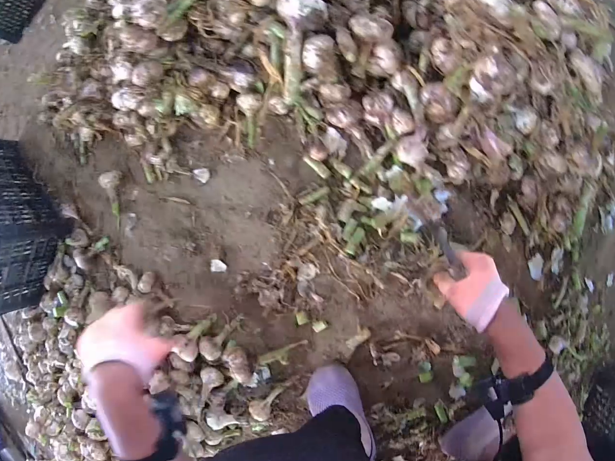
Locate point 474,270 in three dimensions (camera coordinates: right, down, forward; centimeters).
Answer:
(19.9, 4.5, 31.1)

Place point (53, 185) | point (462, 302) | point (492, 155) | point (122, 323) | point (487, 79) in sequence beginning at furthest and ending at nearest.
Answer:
point (53, 185), point (492, 155), point (462, 302), point (122, 323), point (487, 79)

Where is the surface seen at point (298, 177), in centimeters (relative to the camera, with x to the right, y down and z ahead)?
(-1.4, -8.8, 48.7)

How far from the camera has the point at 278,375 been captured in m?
0.51

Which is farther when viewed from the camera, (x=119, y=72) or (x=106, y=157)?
(x=106, y=157)

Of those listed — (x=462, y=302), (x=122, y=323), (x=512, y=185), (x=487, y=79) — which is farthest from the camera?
(x=512, y=185)

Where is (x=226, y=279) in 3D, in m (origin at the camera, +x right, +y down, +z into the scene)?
(-0.141, 0.086, 0.510)

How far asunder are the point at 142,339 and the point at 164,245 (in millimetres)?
275

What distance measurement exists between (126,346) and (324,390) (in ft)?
1.11

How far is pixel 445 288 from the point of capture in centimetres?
33.2

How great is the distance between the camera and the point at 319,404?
1.502ft

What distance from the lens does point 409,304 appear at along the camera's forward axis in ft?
1.55

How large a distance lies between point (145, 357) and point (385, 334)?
37.4 cm

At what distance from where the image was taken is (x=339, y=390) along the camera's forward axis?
1.504ft

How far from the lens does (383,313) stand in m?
0.47

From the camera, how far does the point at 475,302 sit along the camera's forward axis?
0.985 feet

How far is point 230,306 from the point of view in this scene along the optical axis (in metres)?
0.51

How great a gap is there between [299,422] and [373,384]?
0.569 ft

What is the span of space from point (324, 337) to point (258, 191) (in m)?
0.27

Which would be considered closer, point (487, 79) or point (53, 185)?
point (487, 79)

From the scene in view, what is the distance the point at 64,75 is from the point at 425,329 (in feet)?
2.65

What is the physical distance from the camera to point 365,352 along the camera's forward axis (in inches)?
18.92

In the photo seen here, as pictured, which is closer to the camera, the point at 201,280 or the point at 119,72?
the point at 119,72
